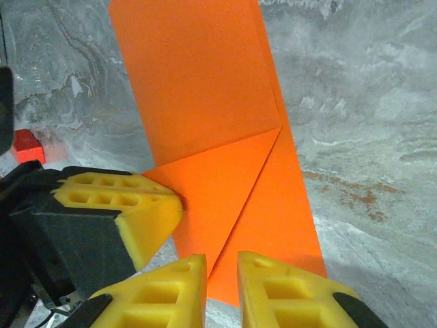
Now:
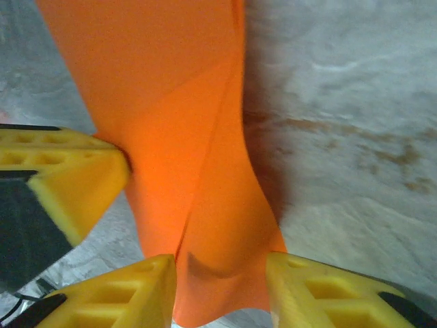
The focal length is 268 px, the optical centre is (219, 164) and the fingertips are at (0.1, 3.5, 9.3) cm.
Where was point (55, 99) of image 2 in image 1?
[124, 140]
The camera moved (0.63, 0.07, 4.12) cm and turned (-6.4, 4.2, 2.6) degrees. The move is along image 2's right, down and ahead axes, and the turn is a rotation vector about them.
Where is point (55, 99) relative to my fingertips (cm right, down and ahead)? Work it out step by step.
Match in image 1: (124, 140)
Lens distortion: small
Corrected for the turn = (124, 140) rotated by (6.4, -4.2, -2.6) degrees = (98, 113)
Disparity in x = 98 - 55 = 43 px
Pixels from centre = 98 - 219 = -121 px
Depth = (focal length · move right - pixels from centre · move ahead) / disparity = (268 · 0.63 - (-121) · 4.12) / 43 = (168.84 - (-498.52)) / 43 = 667.36 / 43 = 15.5 cm
Right of the camera = (x - centre x) · depth / focal length = (55 - 219) · 15.5 / 268 = -9.5 cm
Down from the camera = (y - centre y) · depth / focal length = (99 - 164) · 15.5 / 268 = -3.8 cm
From the fingertips = (right, down, depth) - fingertips = (-9.5, -3.8, 15.5) - (0.1, 3.5, 9.3) = (-9.6, -7.3, 6.2) cm
Would the fingertips close on that exact spot? no
